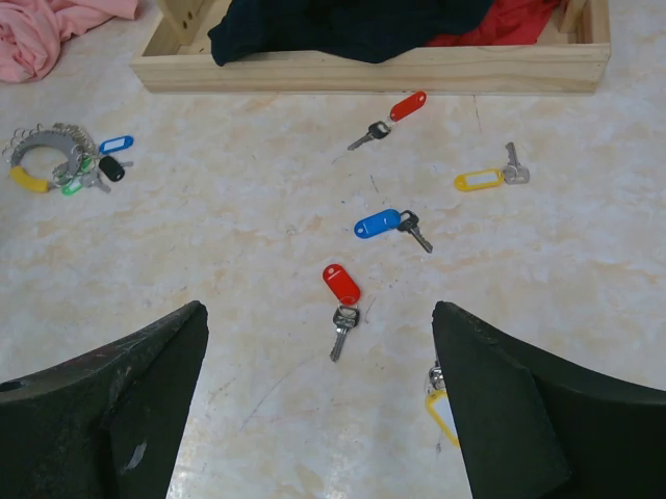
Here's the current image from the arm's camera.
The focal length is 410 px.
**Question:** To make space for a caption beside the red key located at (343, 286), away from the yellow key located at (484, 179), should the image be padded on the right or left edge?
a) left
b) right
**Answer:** a)

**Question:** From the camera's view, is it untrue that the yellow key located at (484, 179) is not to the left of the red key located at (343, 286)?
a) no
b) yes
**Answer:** a)

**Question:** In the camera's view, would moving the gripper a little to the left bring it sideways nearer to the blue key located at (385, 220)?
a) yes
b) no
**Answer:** b)

